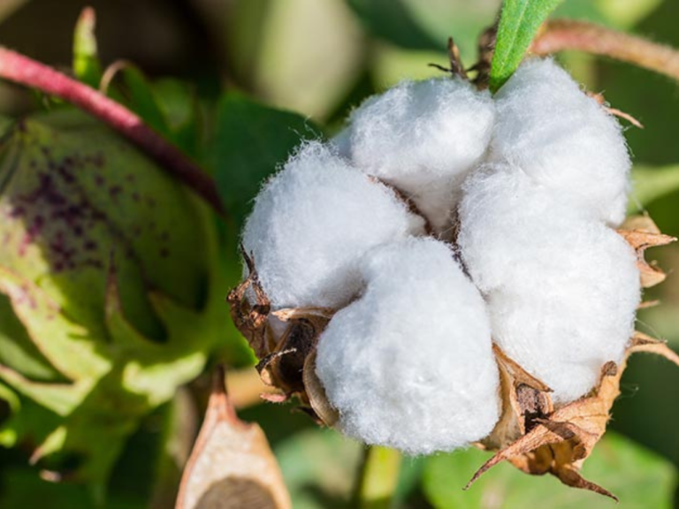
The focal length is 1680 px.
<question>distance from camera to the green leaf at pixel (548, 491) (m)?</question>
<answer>0.332 metres</answer>
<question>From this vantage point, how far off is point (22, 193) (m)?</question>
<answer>0.290 metres</answer>
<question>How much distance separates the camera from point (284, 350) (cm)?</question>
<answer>24.1 centimetres</answer>
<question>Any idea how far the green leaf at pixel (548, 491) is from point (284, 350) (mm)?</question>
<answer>106 millimetres</answer>
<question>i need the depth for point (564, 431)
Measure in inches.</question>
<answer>9.4 inches</answer>
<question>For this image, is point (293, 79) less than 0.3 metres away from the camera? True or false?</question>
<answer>false</answer>
